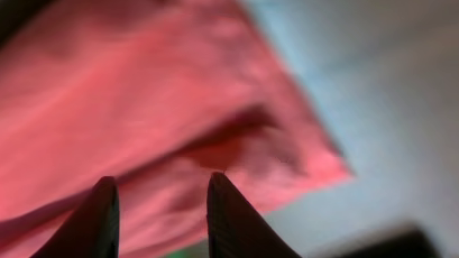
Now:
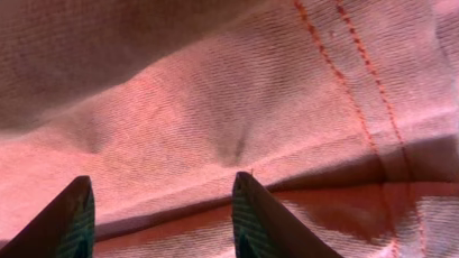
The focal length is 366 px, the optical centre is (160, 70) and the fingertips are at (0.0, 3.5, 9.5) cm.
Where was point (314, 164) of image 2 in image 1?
[197, 131]
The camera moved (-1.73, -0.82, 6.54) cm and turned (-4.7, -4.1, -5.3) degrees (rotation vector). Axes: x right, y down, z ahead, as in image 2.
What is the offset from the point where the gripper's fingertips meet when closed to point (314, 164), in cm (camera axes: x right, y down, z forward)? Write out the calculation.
Same point in image 1: (197, 131)
Lens distortion: small
With the camera's turn undone = (197, 131) rotated by (4.7, 4.1, 5.3) degrees = (219, 105)
Disparity in x = 219 - 314 = -95 px
Pixels from centre = 219 - 160 = 59 px
Depth = (focal length · move right - pixels from centre · move ahead) / disparity = (366 · (-1.73) - 59 · 6.54) / (-95) = (-633.18 - 385.86) / (-95) = -1019.04 / (-95) = 10.7 cm
Right of the camera = (x - centre x) · depth / focal length = (314 - 160) · 10.7 / 366 = 4.5 cm
Down from the camera = (y - centre y) · depth / focal length = (164 - 70) · 10.7 / 366 = 2.7 cm
Offset = (right, down, depth) - fingertips = (4.5, 2.7, 10.7) - (0.0, 3.5, 9.5) = (4.5, -0.8, 1.2) cm
Between the fingers? maybe
